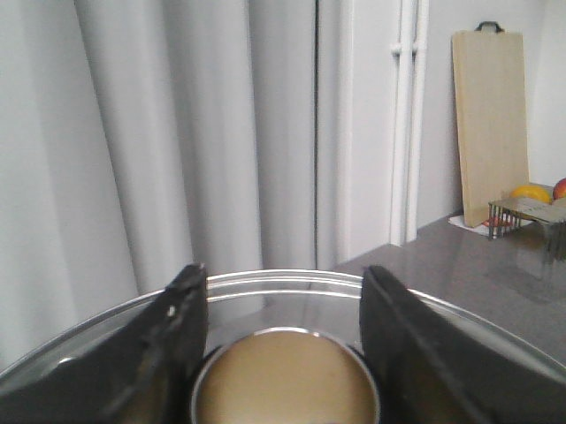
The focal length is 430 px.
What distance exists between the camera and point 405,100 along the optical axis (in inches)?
30.94

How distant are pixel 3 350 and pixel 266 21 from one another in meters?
0.50

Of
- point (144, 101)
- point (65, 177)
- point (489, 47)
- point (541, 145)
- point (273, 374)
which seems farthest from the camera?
point (541, 145)

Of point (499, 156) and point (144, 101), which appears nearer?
point (144, 101)

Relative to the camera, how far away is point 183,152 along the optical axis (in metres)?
0.57

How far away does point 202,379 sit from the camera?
0.09 metres

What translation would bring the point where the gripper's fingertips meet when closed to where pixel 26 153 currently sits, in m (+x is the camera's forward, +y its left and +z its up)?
(0.298, 0.242, 0.072)

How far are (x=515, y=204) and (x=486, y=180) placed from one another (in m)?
0.10

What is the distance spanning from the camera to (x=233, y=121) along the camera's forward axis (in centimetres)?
57.9

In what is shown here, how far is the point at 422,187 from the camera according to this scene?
2.989 ft

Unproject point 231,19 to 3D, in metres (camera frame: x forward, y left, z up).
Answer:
(0.541, 0.065, 0.215)

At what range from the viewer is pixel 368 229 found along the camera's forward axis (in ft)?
2.68

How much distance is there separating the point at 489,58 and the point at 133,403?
103.8 cm

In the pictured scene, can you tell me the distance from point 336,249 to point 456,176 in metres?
0.40

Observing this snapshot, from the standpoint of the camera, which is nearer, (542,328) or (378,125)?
(542,328)

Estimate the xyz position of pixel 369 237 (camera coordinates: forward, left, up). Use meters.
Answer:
(0.825, -0.162, -0.081)

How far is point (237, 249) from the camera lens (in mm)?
636

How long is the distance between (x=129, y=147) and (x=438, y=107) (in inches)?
24.88

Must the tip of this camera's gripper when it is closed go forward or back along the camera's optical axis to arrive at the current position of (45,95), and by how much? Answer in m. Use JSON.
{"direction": "forward", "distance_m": 0.292}

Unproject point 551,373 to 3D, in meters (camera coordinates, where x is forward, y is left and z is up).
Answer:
(0.065, -0.040, -0.027)

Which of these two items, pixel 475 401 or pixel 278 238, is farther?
pixel 278 238

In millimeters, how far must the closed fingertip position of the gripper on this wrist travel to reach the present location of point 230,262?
536

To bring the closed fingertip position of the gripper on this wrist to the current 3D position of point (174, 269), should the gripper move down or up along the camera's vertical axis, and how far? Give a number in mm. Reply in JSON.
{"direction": "down", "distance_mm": 63}

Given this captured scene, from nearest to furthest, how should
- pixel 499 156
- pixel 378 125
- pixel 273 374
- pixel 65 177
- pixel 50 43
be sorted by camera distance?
pixel 273 374, pixel 50 43, pixel 65 177, pixel 378 125, pixel 499 156

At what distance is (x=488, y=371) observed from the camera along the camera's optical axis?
2.63 inches

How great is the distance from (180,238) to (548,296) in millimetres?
552

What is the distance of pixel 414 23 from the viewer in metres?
0.76
